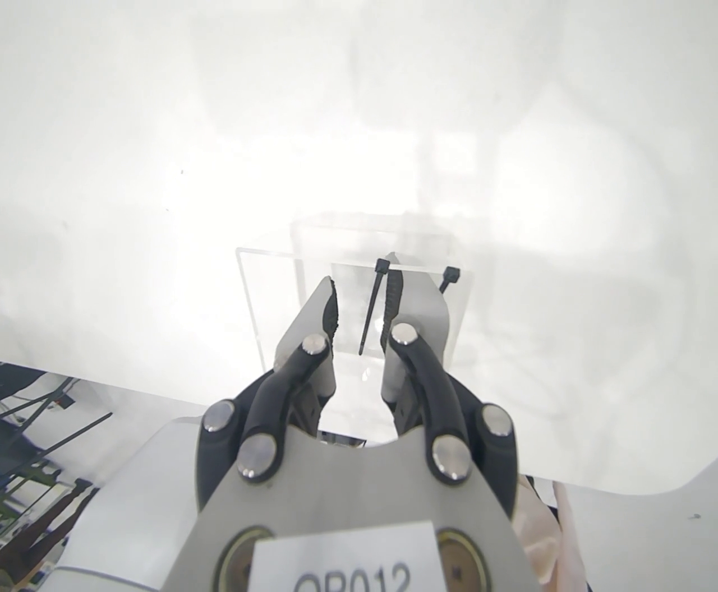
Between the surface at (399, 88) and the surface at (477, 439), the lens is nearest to the surface at (477, 439).
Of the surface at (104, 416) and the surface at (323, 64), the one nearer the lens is the surface at (323, 64).
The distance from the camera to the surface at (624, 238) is 0.106 meters.
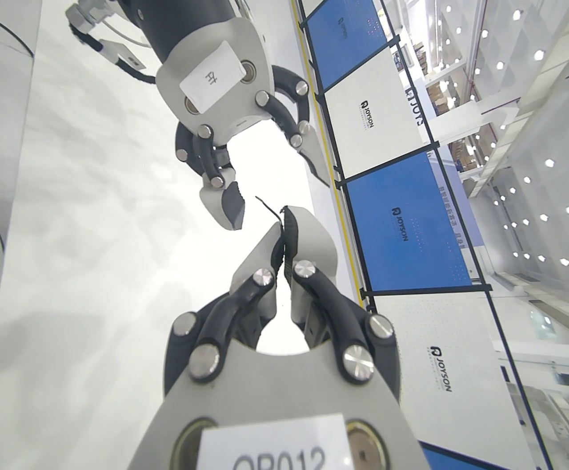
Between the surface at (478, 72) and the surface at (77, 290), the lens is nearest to the surface at (77, 290).
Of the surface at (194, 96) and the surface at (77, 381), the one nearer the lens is the surface at (194, 96).
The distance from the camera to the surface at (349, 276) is 2.198 meters.
